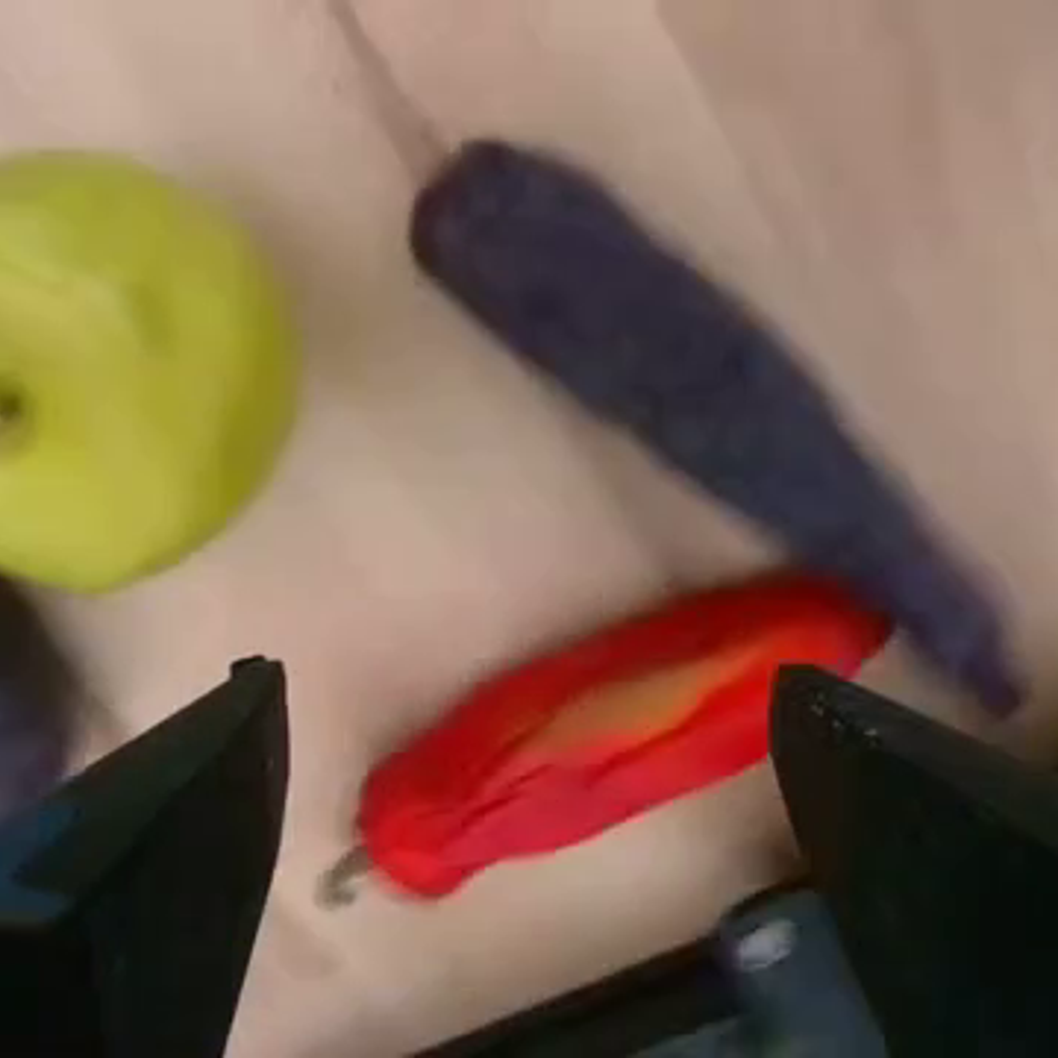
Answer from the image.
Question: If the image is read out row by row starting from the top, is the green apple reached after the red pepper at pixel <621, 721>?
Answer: No

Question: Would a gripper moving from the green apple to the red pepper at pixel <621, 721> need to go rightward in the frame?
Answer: Yes

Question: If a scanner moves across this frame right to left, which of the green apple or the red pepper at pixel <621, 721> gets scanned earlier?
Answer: The red pepper

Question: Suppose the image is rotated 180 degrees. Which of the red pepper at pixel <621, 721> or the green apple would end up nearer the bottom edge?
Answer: The green apple

